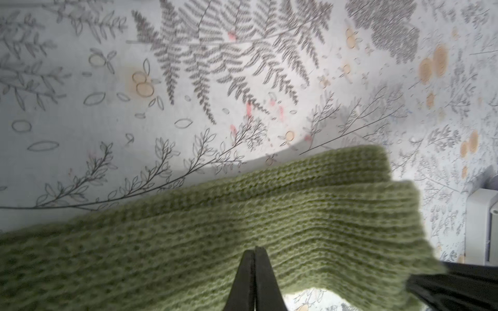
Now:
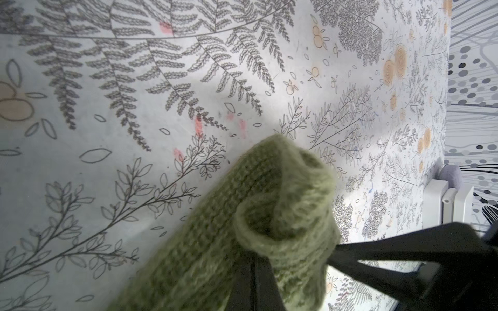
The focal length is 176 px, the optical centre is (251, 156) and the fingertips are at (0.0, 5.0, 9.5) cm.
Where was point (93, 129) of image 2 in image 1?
[183, 105]
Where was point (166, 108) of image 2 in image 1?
[228, 94]
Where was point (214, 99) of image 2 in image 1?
[261, 89]
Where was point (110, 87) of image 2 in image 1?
[195, 78]
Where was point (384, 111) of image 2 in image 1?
[419, 109]
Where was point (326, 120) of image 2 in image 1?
[356, 113]
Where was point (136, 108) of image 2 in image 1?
[209, 93]
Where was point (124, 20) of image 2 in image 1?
[206, 32]
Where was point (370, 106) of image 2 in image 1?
[403, 103]
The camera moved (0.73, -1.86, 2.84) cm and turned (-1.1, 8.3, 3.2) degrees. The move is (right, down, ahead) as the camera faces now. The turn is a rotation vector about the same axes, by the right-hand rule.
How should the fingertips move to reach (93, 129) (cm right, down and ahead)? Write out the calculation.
Same point in image 1: (183, 105)
Lens distortion: small
With the camera's turn undone = (183, 105) rotated by (1.1, -8.3, -3.2) degrees = (148, 102)
Parallax in x = 148 − 93 = 55 px
Pixels from centre = 148 − 251 = -103 px
Depth = (focal length × move right − pixels from centre × move ahead) ÷ parallax = (176 × 0.73 − (-103) × 2.84) ÷ 55 = (128.48 − (-292.52)) ÷ 55 = 421 ÷ 55 = 7.7 cm
Right of the camera = (x − centre x) × depth ÷ focal length = (93 − 251) × 7.7 ÷ 176 = -6.9 cm
Down from the camera = (y − centre y) × depth ÷ focal length = (129 − 156) × 7.7 ÷ 176 = -1.2 cm
From the fingertips = (right, down, depth) − fingertips = (-6.9, -1.2, 7.7) − (0.0, 5.0, 9.5) = (-6.9, -6.2, -1.8) cm
If I closed now, would that point be between the fingertips? no
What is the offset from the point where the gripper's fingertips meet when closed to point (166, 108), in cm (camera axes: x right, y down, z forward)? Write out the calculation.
Same point in image 1: (228, 94)
Lens distortion: small
With the camera's turn undone = (228, 94) rotated by (1.1, -8.3, -3.2) degrees = (197, 90)
Parallax in x = 197 − 166 = 31 px
Pixels from centre = 197 − 251 = -54 px
Depth = (focal length × move right − pixels from centre × move ahead) ÷ parallax = (176 × 0.73 − (-54) × 2.84) ÷ 31 = (128.48 − (-153.36)) ÷ 31 = 281.84 ÷ 31 = 9.1 cm
Right of the camera ≈ -4.4 cm
Down from the camera ≈ -2.3 cm
From the fingertips = (right, down, depth) − fingertips = (-4.4, -2.3, 9.1) − (0.0, 5.0, 9.5) = (-4.4, -7.3, -0.4) cm
If I closed now, would that point be between the fingertips? no
